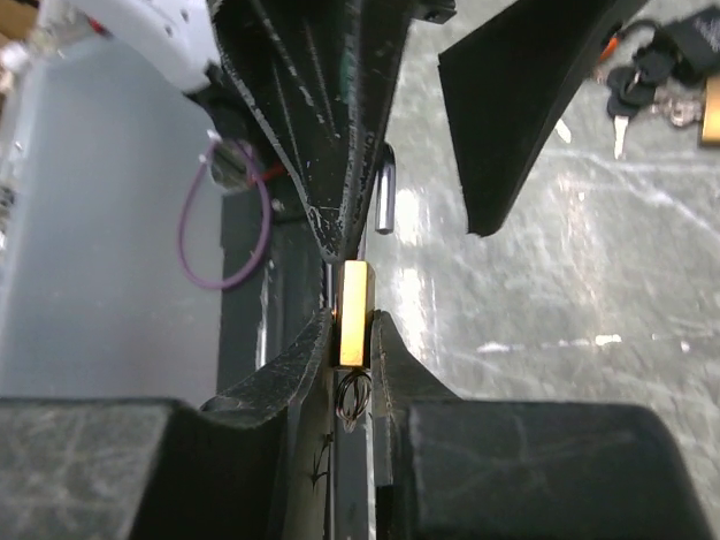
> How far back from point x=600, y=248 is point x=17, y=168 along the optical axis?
33 cm
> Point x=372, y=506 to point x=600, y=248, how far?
29 cm
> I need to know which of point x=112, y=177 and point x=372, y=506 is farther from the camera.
point x=112, y=177
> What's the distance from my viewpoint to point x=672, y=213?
36 cm
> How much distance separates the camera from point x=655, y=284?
35 cm
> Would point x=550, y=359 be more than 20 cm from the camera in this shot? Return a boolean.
true
